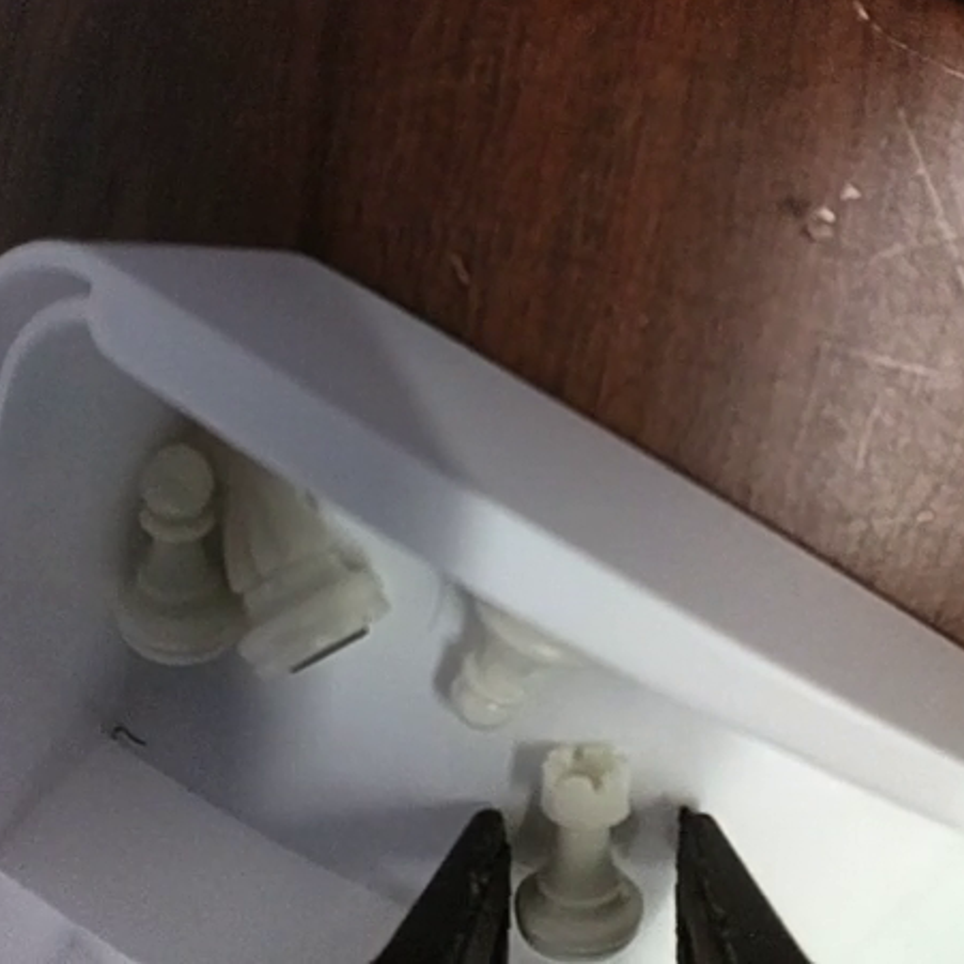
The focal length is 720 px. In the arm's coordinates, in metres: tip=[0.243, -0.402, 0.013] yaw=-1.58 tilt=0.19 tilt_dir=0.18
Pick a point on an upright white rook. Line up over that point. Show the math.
Upright white rook: pixel (578, 868)
Going straight down, the gripper lands at: (596, 844)
Offset right in the picture ≈ -0.002 m
Offset up in the picture ≈ 0.003 m
Picture right, in the arm's axes = (cos(yaw), sin(yaw)) = (cos(-1.58), sin(-1.58)) = (-0.009, -1.000)
Picture up, in the arm's axes = (-sin(yaw), cos(yaw)) = (1.000, -0.009)
Move = offset right * picture right + offset up * picture up = -0.002 * (-0.009, -1.000) + 0.003 * (1.000, -0.009) = (0.003, 0.002) m
Goal = tip + move = (0.243, -0.402) + (0.003, 0.002) = (0.246, -0.400) m
Distance to move = sqrt(0.003^2 + 0.002^2) = 0.004 m
Already lined up (within 0.02 m)? 0.004 < 0.02, so yes
